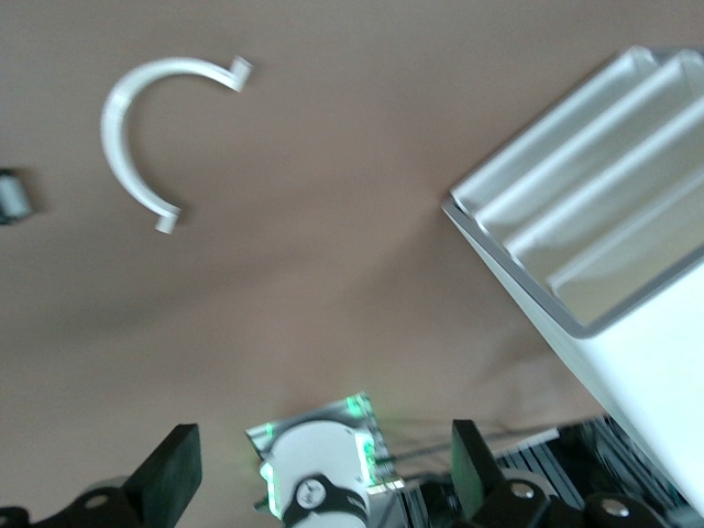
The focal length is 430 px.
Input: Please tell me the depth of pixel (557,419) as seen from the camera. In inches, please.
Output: It's roughly 30.2 in from the lens.
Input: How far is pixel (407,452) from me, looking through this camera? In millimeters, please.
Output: Depth: 737 mm.
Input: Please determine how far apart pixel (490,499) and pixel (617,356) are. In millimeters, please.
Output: 238 mm or so.
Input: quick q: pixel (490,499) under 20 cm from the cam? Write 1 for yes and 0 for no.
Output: 1
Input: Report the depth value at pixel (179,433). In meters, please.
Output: Depth: 0.140 m.
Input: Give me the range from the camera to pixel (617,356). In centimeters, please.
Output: Roughly 28.8 cm from the viewpoint.
